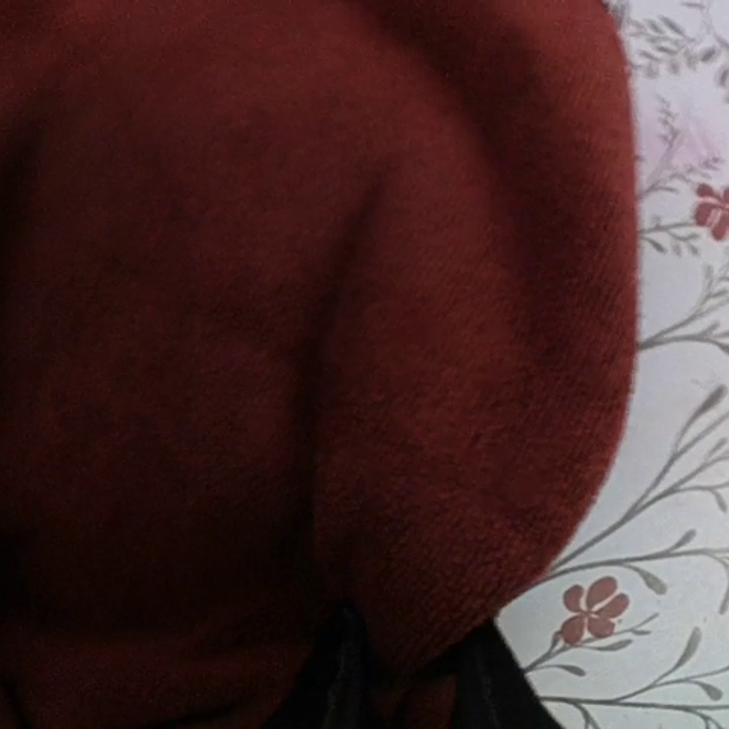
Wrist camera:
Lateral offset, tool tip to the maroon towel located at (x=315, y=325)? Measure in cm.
Left by 1.8 centimeters
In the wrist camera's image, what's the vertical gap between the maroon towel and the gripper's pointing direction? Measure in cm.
Up by 5.2 centimeters
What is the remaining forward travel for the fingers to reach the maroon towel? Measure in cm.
About 2.4 centimeters
